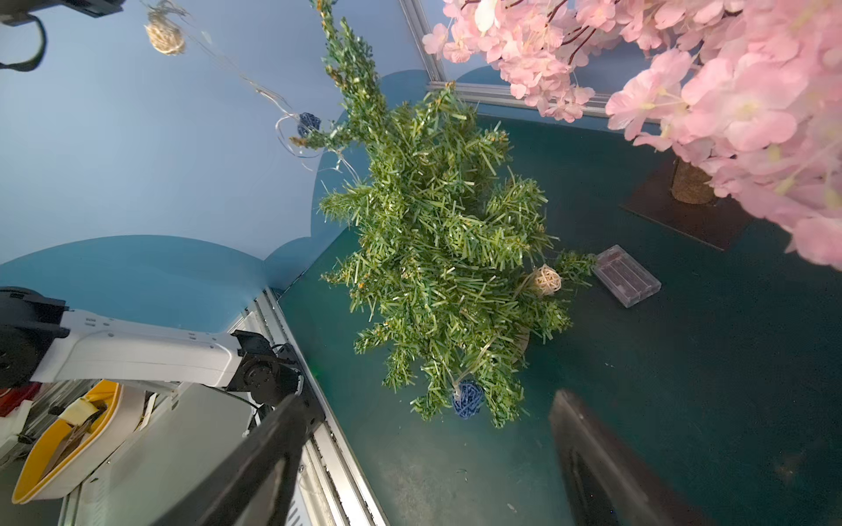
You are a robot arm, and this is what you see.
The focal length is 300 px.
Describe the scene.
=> A small artificial green tree with a string of woven balls sits on a dark green surface, next to a clear rectangular case. Pink blossoms hang at the upper right, and a white and black robot arm is at the left in front of a blue wall. Two dark, blurry gripper fingers show at the bottom.
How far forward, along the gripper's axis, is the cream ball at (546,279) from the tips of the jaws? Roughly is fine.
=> 8 inches
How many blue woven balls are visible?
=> Two
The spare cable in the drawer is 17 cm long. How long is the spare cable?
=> 17 cm
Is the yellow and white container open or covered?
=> Open
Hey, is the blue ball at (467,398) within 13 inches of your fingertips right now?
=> yes
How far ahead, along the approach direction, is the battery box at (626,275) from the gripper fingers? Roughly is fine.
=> 12 inches
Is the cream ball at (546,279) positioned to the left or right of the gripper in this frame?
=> right
